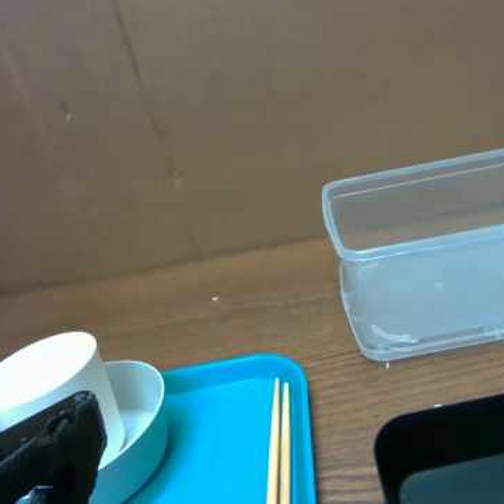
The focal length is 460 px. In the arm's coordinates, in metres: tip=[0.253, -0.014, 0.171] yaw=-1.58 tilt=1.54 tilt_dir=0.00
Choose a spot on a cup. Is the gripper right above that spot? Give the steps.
Cup: pixel (56, 368)
Where the gripper would land: below the image
Error right in the image ≈ -0.194 m
Error up in the image ≈ 0.161 m
Image right, in the arm's axes = (cos(yaw), sin(yaw)) = (cos(-1.58), sin(-1.58)) = (-0.009, -1.000)
Image up, in the arm's axes = (-sin(yaw), cos(yaw)) = (1.000, -0.009)
Move = error right · image right + error up · image up = -0.194 · (-0.009, -1.000) + 0.161 · (1.000, -0.009) = (0.163, 0.193) m
New position = tip + move = (0.253, -0.014) + (0.163, 0.193) = (0.416, 0.179) m
Distance to move = √(0.163² + 0.193²) = 0.253 m
Lined up (within 0.02 m)? 0.253 ≥ 0.02, so no
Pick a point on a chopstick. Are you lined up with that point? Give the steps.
Chopstick: pixel (280, 431)
Where the gripper would land: below the image
Error right in the image ≈ -0.062 m
Error up in the image ≈ 0.165 m
Image right, in the arm's axes = (cos(yaw), sin(yaw)) = (cos(-1.58), sin(-1.58)) = (-0.009, -1.000)
Image up, in the arm's axes = (-sin(yaw), cos(yaw)) = (1.000, -0.009)
Move = error right · image right + error up · image up = -0.062 · (-0.009, -1.000) + 0.165 · (1.000, -0.009) = (0.166, 0.061) m
New position = tip + move = (0.253, -0.014) + (0.166, 0.061) = (0.419, 0.047) m
Distance to move = √(0.166² + 0.061²) = 0.177 m
Lined up (within 0.02 m)? 0.177 ≥ 0.02, so no
